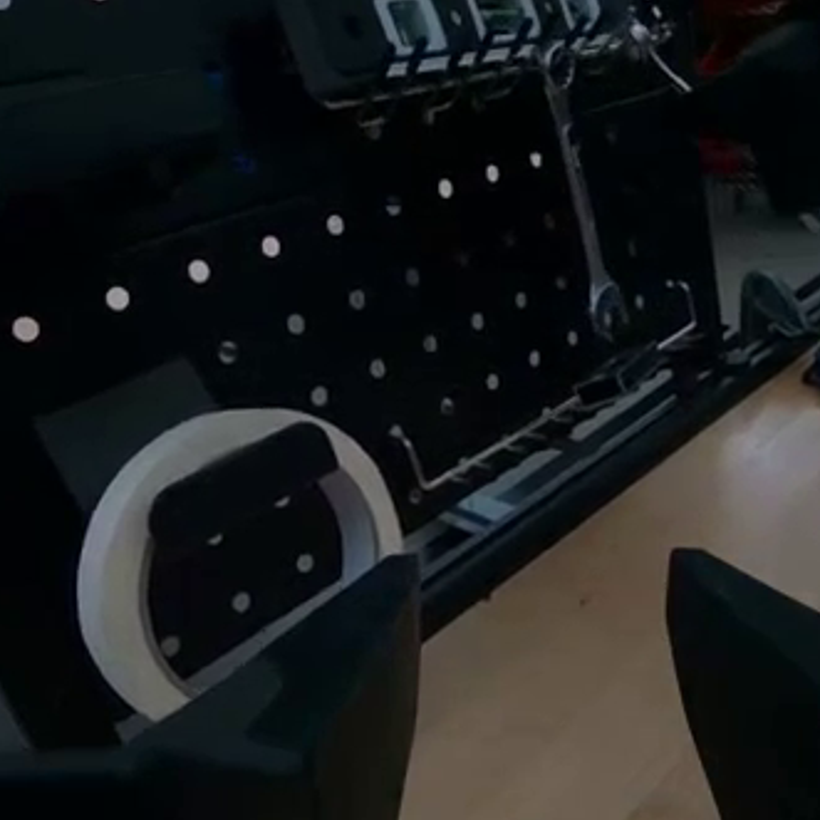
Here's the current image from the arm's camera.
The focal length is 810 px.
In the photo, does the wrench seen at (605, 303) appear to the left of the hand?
no
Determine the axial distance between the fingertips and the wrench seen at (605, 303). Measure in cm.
The wrench seen at (605, 303) is 35.2 cm ahead.
